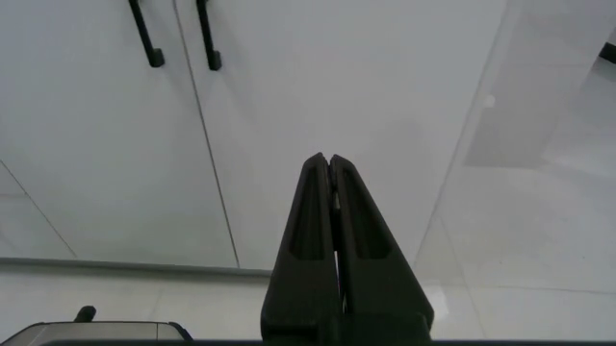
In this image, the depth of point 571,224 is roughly 0.935 meters.
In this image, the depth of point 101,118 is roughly 0.480 meters.
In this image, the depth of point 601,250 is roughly 0.878 meters.
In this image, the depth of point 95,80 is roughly 0.436 meters.
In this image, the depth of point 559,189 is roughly 1.020 meters.
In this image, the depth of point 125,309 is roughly 0.766 meters.
